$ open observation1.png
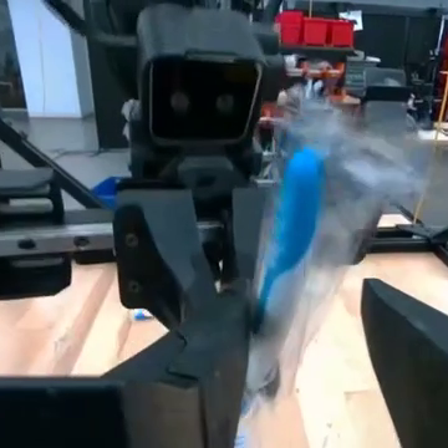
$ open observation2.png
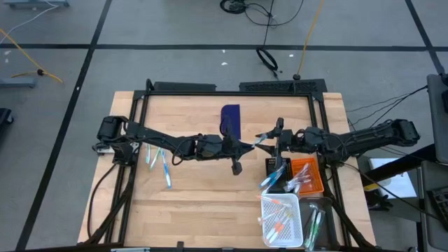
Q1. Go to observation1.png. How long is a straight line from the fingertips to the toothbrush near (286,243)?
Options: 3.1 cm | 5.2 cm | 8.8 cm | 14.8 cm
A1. 3.1 cm

